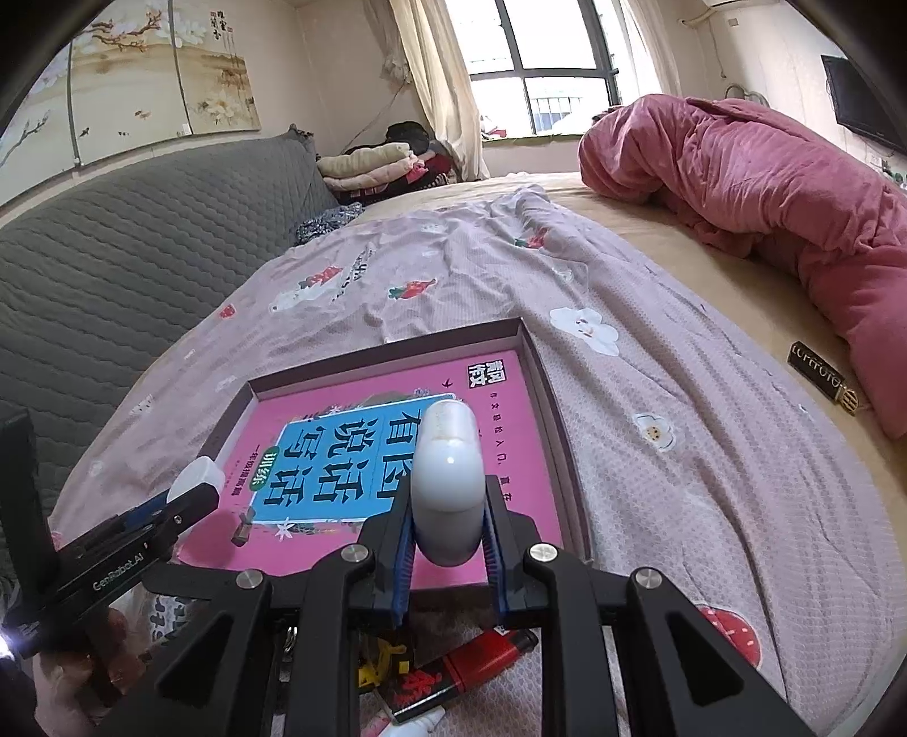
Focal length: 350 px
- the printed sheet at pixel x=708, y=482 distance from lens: 17.4 centimetres
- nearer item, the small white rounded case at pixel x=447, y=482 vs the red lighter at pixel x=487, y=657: the small white rounded case
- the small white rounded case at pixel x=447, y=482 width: 2.1 centimetres
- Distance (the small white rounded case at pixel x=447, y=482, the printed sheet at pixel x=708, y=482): 19.0 centimetres
